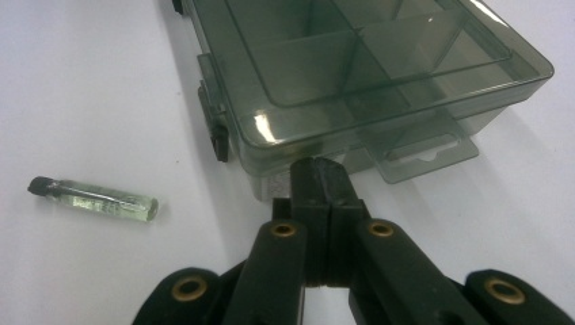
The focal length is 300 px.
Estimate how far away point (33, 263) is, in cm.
11.4
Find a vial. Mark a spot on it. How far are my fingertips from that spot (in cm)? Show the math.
Where the fingertips would meet: pixel (310, 179), depth ≈ 11.2 cm
Vial: pixel (95, 199), depth ≈ 12.6 cm
Ahead = object depth - fingertip depth = 12.6 - 11.2 = 1.4 cm
Right of the fingertips ≈ -9.1 cm
Down from the fingertips ≈ 1.0 cm
Total distance = √(ahead² + right² + down²) = √(1.4² + (-9.1)² + 1.0²) = 9.3 cm
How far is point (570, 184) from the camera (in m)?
0.151
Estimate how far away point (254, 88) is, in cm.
10.6
